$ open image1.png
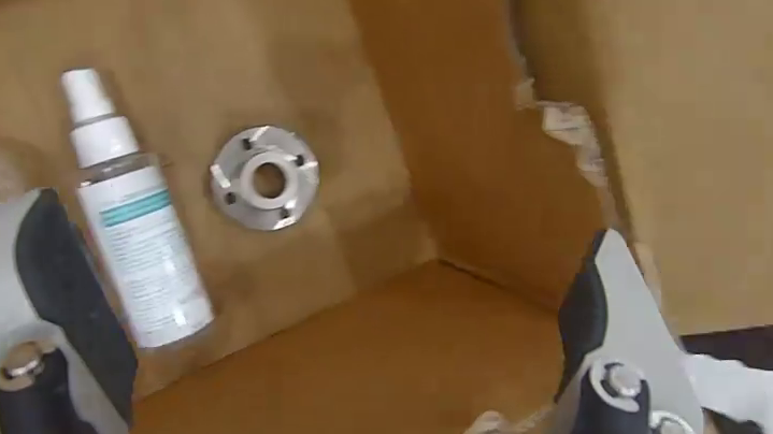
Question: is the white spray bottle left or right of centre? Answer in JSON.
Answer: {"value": "left"}

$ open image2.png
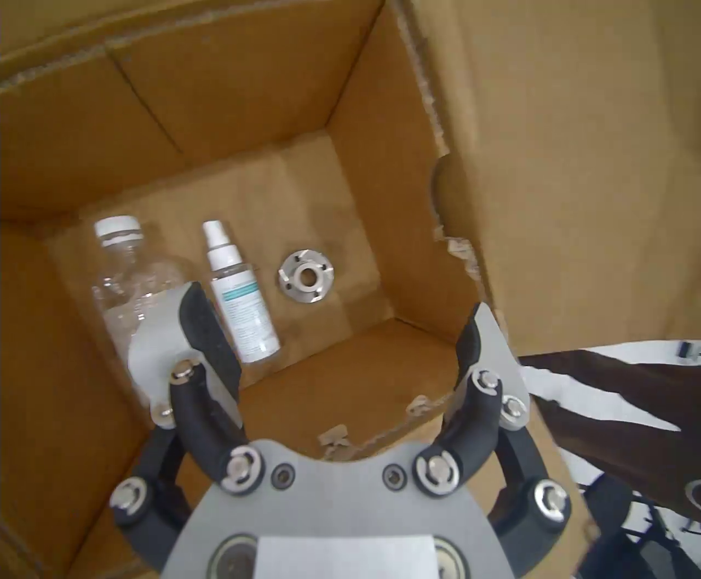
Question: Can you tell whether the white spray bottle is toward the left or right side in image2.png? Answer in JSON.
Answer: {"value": "left"}

